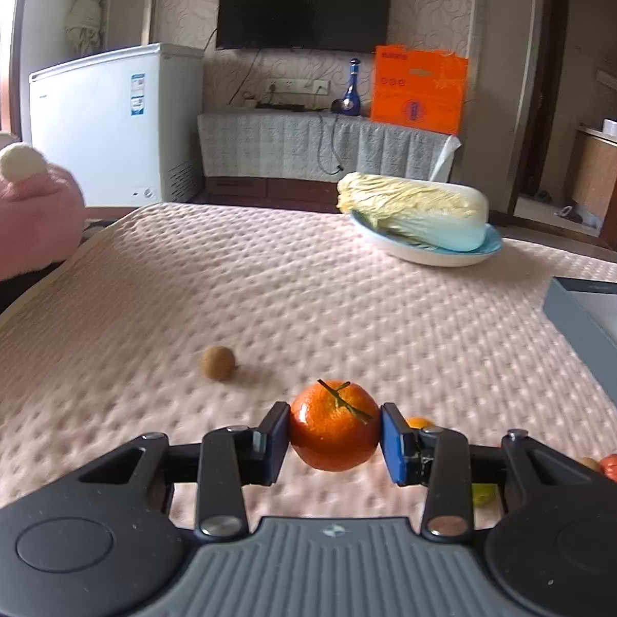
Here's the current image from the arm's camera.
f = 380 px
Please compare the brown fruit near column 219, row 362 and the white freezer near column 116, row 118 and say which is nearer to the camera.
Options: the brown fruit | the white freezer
the brown fruit
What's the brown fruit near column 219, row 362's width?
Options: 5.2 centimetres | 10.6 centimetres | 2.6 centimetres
2.6 centimetres
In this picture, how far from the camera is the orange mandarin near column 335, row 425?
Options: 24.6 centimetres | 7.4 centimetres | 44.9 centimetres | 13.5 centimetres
13.5 centimetres
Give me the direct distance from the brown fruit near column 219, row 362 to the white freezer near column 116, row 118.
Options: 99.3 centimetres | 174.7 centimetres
174.7 centimetres
